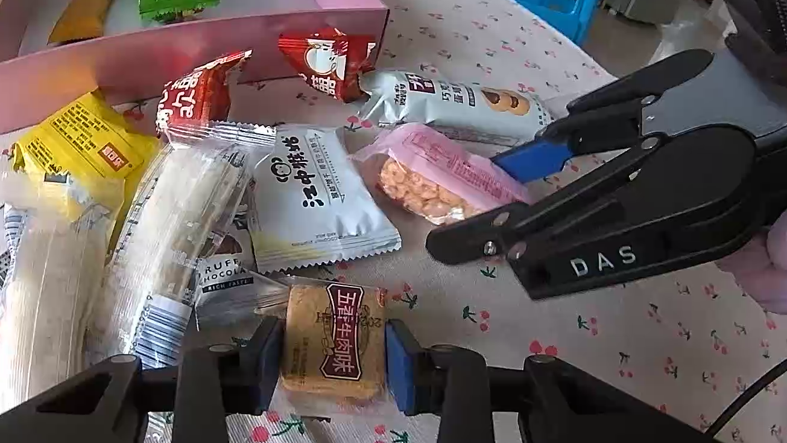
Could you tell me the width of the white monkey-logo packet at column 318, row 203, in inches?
about 2.0 inches
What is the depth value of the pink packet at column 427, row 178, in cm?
about 19.3 centimetres
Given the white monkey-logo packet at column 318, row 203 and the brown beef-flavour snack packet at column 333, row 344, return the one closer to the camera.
the brown beef-flavour snack packet
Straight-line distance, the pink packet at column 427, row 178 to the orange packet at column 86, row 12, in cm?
about 27.1 centimetres
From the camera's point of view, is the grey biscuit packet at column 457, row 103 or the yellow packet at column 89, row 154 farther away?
the grey biscuit packet
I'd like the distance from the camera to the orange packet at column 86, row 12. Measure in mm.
about 268 millimetres
